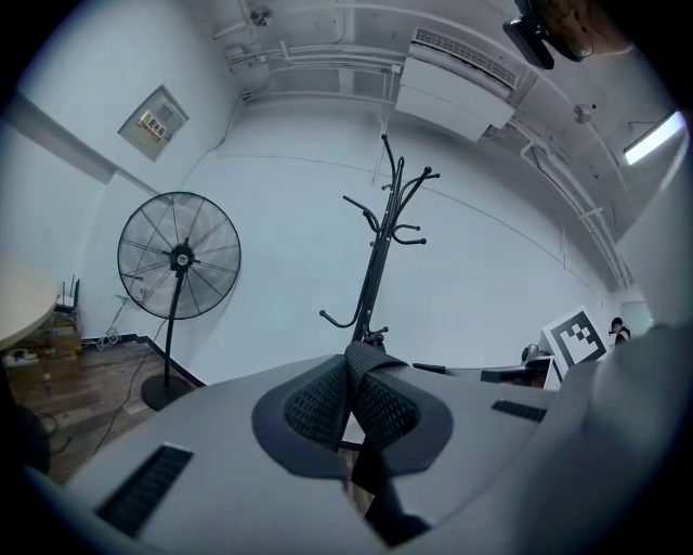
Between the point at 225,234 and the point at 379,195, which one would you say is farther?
the point at 379,195

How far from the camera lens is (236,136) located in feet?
4.516

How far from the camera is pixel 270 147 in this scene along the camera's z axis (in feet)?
4.384

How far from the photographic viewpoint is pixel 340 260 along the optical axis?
1.144 meters

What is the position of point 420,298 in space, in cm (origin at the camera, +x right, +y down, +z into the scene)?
(53.9, 17.8, 111.6)

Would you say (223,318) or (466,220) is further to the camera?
(466,220)

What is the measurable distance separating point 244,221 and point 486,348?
2.283m

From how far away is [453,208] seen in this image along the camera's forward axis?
1.264m

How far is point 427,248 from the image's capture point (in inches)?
46.66

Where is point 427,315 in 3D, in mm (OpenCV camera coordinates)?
(587, 303, 1096)

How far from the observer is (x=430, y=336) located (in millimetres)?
1072

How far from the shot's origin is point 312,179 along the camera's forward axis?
4.160 feet

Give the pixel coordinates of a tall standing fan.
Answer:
(179, 261)

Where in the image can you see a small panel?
(155, 123)

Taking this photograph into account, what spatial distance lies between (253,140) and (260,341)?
6.589ft

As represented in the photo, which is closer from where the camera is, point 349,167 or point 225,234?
point 225,234

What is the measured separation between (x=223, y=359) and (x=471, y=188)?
271.4 cm

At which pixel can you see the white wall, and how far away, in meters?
(283, 272), 1.125 meters

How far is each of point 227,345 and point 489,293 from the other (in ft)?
7.089

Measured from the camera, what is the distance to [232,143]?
1.355 m
